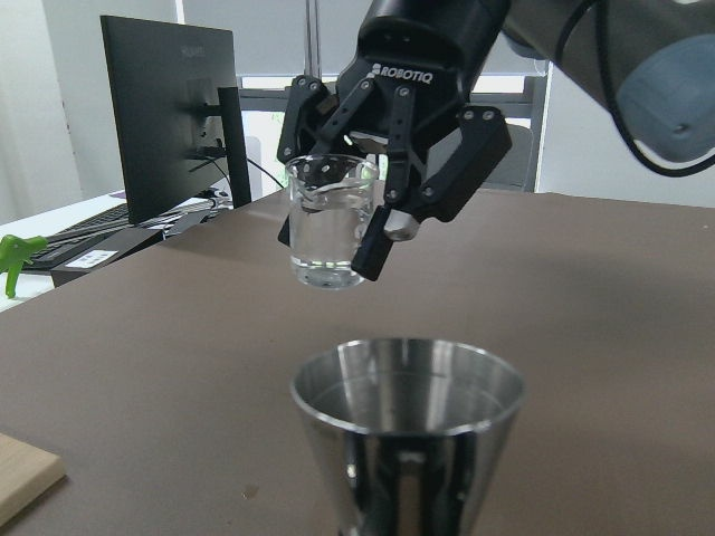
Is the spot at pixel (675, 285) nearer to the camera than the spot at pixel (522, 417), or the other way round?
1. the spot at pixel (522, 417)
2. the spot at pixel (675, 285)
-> 1
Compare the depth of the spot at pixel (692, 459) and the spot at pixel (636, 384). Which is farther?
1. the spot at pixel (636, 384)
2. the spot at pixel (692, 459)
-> 1
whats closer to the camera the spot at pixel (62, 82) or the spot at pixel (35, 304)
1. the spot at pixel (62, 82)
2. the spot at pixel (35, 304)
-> 2
